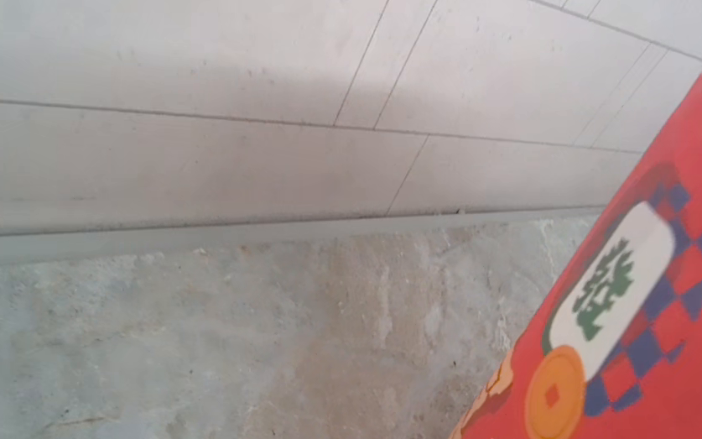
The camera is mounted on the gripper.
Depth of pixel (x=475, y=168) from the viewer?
Somewhere near 54.3cm.

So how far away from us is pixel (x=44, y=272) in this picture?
Estimated at 33.2cm.

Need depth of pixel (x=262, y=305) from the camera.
That's 37.5cm.

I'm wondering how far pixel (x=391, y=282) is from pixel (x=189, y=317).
Roughly 15.8cm.

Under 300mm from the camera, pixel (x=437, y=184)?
no

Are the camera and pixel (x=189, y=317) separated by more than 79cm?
no

